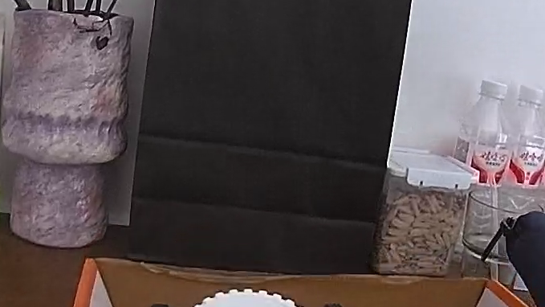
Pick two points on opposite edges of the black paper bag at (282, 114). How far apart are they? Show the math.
True size ≈ 24.8 cm
Endpoints: (143, 95), (391, 129)
Size in pixels = √((391 - 143)² + (129 - 95)²) = 250 px
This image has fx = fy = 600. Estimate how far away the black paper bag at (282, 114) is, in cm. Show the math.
Depth = focal length × true size / size in pixels = 600 × 24.8 / 250 = 59.5 cm
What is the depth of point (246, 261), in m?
0.615
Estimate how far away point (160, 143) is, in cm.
58.0
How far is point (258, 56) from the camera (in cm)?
57.5
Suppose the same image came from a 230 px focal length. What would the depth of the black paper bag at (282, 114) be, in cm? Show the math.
Depth = focal length × true size / size in pixels = 230 × 24.8 / 250 = 22.8 cm
